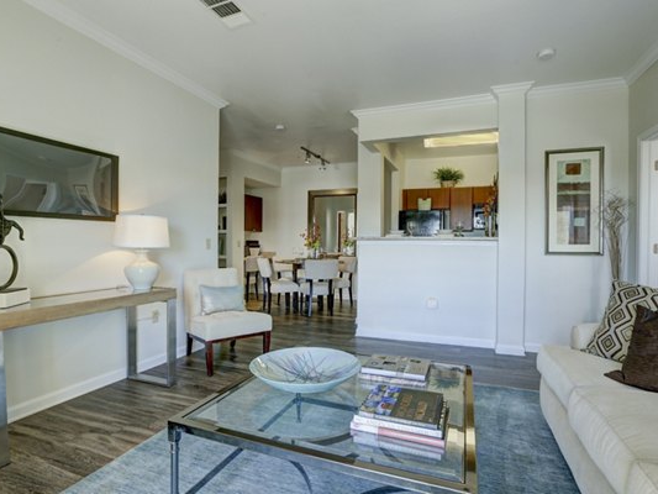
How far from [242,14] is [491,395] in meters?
3.25

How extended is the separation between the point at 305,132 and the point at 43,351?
157 inches

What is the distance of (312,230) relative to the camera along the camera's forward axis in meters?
7.36

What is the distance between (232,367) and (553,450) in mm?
2480

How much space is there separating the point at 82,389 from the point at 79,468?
109 cm

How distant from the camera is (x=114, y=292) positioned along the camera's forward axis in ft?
8.99

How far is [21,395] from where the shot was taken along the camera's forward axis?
237 cm

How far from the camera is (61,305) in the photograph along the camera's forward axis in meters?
2.15

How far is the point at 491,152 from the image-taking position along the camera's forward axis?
20.7ft

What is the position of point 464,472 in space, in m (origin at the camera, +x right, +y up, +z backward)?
(0.41, -0.69, -1.09)

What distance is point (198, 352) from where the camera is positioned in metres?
3.76

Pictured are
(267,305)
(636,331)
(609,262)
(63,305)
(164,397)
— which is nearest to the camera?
(636,331)

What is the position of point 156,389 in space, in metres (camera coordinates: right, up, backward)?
(-1.33, -1.10, -2.82)

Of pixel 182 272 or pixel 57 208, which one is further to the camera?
pixel 182 272

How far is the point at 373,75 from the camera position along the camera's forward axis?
11.2 ft

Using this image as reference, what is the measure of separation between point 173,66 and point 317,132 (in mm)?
2314

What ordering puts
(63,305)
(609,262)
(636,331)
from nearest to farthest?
(636,331)
(63,305)
(609,262)

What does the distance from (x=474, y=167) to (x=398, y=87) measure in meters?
3.51

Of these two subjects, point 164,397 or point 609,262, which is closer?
point 164,397

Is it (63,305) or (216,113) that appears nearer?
(63,305)

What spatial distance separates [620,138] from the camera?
3.50m

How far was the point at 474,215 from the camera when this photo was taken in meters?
6.26

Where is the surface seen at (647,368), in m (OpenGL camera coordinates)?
(1.44, -0.55, -1.60)
